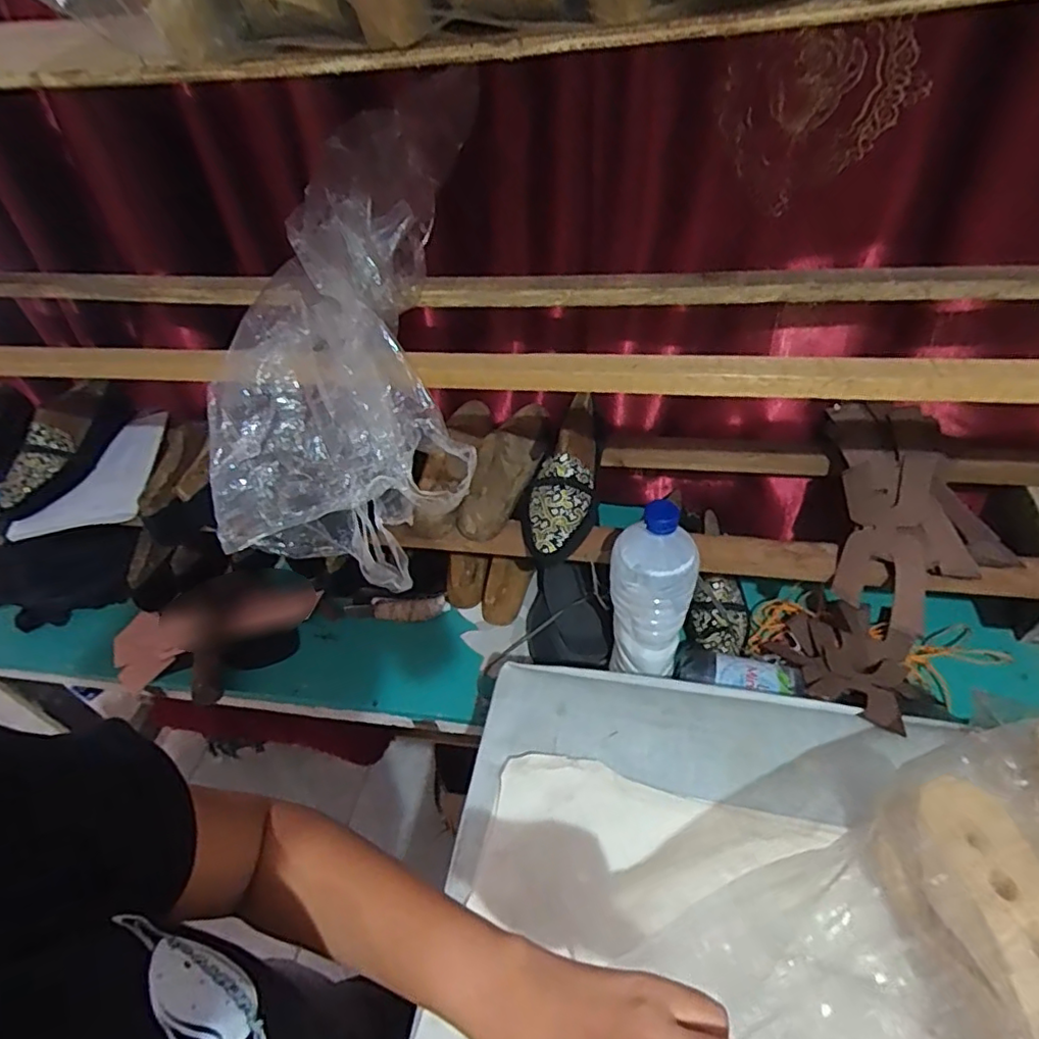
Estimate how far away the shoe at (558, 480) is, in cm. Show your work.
Opposite edges: (576, 394), (569, 556)
True span across the view: about 19.1 cm
Span in pixels = sqrt((576 - 569)^2 + (556 - 394)^2) = 162 px
Focal length: about 610 px
Depth = focal length * true span / span in pixels = 610 * 19.1 / 162 = 71.9 cm
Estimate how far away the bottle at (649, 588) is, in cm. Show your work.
Opposite edges: (660, 498), (649, 676)
True span across the view: about 19.2 cm
Span in pixels = sqrt((660 - 649)^2 + (676 - 498)^2) = 178 px
Depth = focal length * true span / span in pixels = 610 * 19.2 / 178 = 65.8 cm
